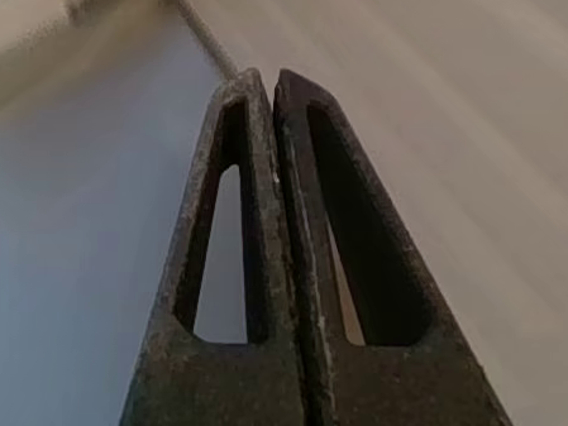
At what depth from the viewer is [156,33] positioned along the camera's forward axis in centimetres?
70.0

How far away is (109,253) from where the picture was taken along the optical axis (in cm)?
76.3

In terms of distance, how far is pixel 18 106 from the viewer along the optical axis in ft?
2.052

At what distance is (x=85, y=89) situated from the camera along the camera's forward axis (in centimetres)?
65.5

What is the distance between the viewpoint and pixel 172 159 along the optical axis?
0.758 metres

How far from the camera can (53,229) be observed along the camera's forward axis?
0.693 meters

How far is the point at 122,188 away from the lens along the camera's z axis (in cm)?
73.4
